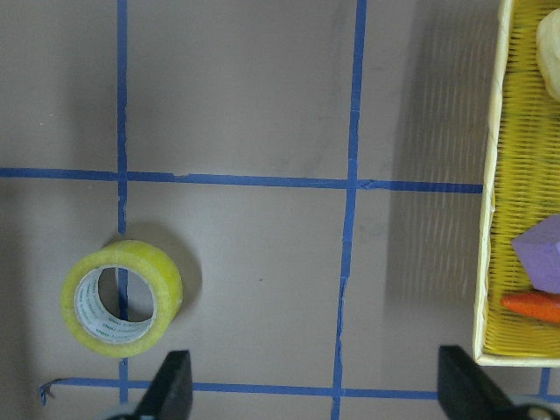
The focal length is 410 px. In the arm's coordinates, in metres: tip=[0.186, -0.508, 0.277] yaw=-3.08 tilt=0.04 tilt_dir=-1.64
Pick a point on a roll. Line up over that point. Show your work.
Roll: at (106, 334)
Where the gripper would land: (293, 249)
Gap right in the image: about -0.195 m
Gap up in the image: about -0.080 m
Image right, in the arm's axes = (cos(yaw), sin(yaw)) = (cos(-3.08), sin(-3.08)) = (-0.998, -0.062)
Image up, in the arm's axes = (-sin(yaw), cos(yaw)) = (0.062, -0.998)
Move = gap right * image right + gap up * image up = -0.195 * (-0.998, -0.062) + (-0.080) * (0.062, -0.998) = (0.190, 0.092) m
New position = tip + move = (0.186, -0.508) + (0.190, 0.092) = (0.376, -0.416) m
Distance to move = sqrt(0.190^2 + 0.092^2) = 0.211 m
Already lined up (within 0.02 m)? 0.211 >= 0.02, so no
